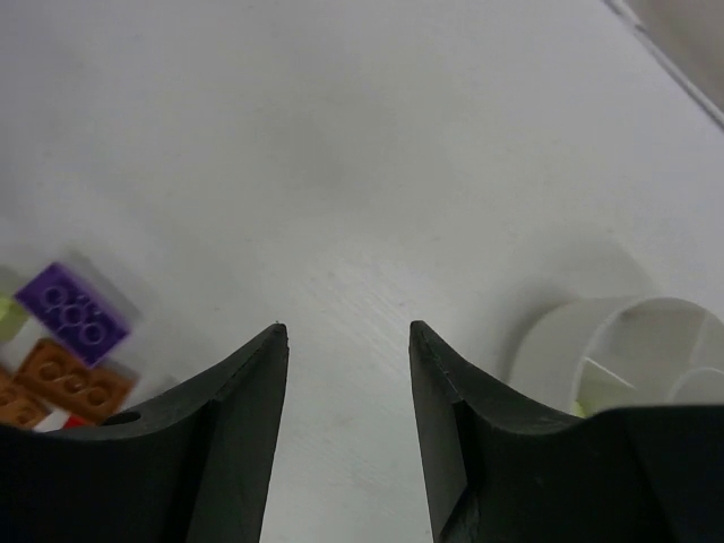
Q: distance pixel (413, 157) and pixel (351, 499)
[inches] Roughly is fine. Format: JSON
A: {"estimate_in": 10}
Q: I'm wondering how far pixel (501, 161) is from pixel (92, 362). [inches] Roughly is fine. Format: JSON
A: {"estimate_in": 13}
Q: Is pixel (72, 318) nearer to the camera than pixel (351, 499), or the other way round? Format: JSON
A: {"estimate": "pixel (72, 318)"}
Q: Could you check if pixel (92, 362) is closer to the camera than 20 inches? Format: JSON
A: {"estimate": true}
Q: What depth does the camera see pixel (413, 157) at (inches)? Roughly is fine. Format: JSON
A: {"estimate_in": 14}
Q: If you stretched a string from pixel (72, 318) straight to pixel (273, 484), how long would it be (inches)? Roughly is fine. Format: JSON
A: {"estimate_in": 7}
